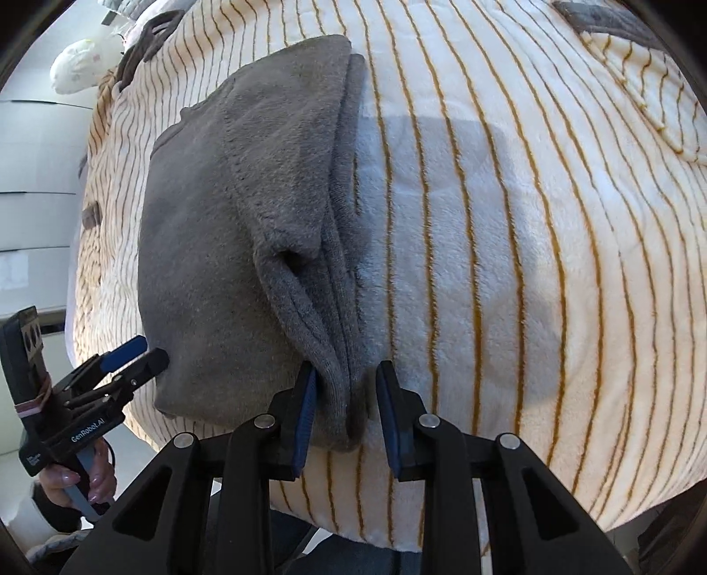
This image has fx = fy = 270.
By my estimate, the point at (469, 456) is 0.066m from the camera.
Measured in 3D, the distance from the point at (469, 456) to the point at (377, 274) is 0.082m.
Of the point at (377, 274) and the point at (150, 421), the one with the larger depth is the point at (150, 421).
The distance from the camera to the point at (206, 159) is 0.142m.
As the crow flies, the point at (416, 241) to the point at (150, 421) is 0.330m.
The depth of the point at (396, 359) is 0.114m.
In the real scene, the point at (206, 159) and the point at (378, 183) are separated by 0.114m, point to point.
